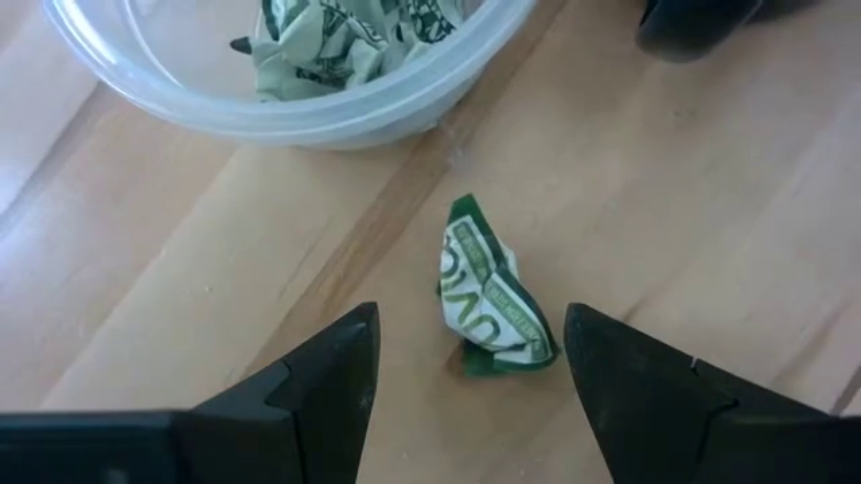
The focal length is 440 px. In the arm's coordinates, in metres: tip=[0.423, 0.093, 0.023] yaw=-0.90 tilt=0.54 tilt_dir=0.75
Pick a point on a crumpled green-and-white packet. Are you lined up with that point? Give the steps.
Crumpled green-and-white packet: pixel (491, 303)
Going straight down, the gripper lands at: (472, 322)
Error right in the picture ≈ 0.005 m
Error up in the picture ≈ 0.005 m
Picture right, in the arm's axes = (cos(yaw), sin(yaw)) = (cos(-0.90), sin(-0.90)) = (0.622, -0.783)
Picture up, in the arm's axes = (-sin(yaw), cos(yaw)) = (0.783, 0.622)
Move = error right * picture right + error up * picture up = 0.005 * (0.622, -0.783) + 0.005 * (0.783, 0.622) = (0.007, -0.001) m
Target = tip + move = (0.423, 0.093) + (0.007, -0.001) = (0.430, 0.092) m
Distance to move = sqrt(0.007^2 + (-0.001)^2) = 0.007 m
Lined up (within 0.02 m)? 0.007 < 0.02, so yes
